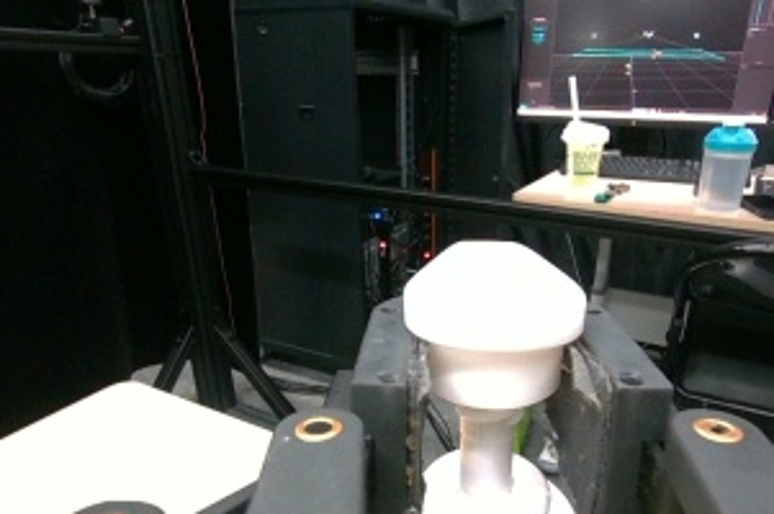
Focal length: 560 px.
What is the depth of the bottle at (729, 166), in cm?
95.0
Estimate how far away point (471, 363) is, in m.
0.09
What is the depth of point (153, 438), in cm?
58.8
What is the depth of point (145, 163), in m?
1.48
